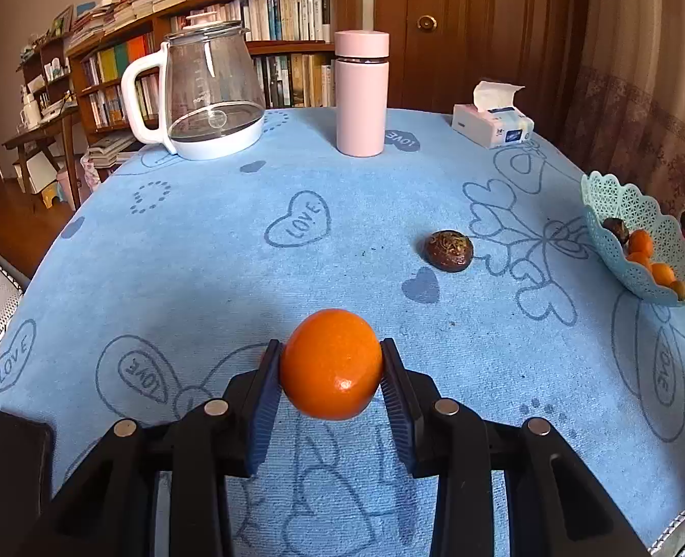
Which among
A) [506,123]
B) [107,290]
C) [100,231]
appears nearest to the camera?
[107,290]

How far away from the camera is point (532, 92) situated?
0.898 meters

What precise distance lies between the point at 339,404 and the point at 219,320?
0.457 feet

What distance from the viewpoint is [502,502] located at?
122 millimetres

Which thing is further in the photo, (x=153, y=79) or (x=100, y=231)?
(x=153, y=79)

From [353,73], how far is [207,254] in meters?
0.253

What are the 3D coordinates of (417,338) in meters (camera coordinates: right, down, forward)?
(0.050, 0.040, 0.203)

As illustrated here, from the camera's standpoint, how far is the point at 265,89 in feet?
3.392

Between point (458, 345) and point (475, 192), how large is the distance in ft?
0.673

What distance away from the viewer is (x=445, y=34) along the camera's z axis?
2.786 ft

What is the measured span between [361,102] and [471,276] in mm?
237

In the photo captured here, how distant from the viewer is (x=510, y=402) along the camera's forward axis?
0.551ft

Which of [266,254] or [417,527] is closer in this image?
[417,527]

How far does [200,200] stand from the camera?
11.85 inches

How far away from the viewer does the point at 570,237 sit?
282 mm

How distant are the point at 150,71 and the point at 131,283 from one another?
1.410 m

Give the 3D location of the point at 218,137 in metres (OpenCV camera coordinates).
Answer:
(-0.160, -0.182, 0.357)

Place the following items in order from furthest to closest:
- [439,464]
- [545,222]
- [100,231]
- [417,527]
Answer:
[545,222]
[100,231]
[417,527]
[439,464]

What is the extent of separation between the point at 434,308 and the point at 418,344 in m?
0.034

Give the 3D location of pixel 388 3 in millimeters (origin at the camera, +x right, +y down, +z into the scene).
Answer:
(183, -1005, 818)

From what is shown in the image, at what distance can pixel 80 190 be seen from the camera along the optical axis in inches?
62.42

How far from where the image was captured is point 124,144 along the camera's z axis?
1.379m

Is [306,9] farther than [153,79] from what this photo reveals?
No
